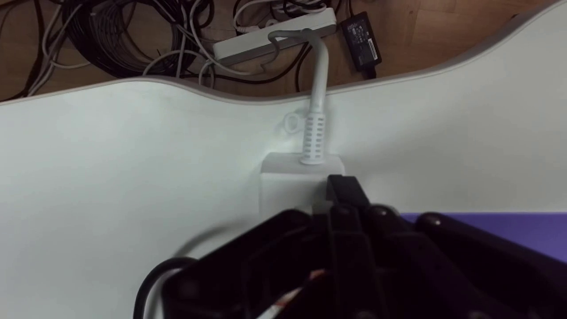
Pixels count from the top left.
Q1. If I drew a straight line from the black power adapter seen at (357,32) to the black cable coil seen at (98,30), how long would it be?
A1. 0.699 m

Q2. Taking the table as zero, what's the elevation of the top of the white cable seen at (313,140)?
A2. 0.023 m

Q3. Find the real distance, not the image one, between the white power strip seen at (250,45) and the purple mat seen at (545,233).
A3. 0.753 m

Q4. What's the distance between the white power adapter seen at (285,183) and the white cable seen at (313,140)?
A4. 0.031 m

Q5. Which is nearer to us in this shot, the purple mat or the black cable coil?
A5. The purple mat

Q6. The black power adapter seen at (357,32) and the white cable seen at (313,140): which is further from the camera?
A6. The black power adapter

